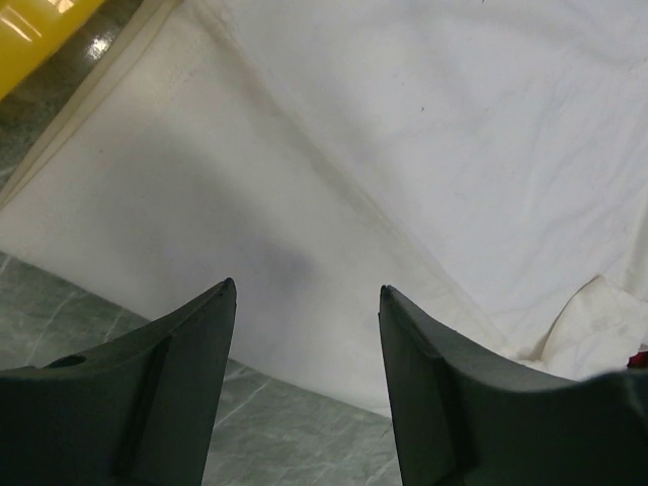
(1) How far is the yellow tray seen at 34,25 beyond where the jaws currently end, along the gripper axis, in centimetres?
Solution: 1.4 centimeters
(2) Is the yellow tray seen at 34,25 to your left, gripper-wise? True or false?
Solution: true
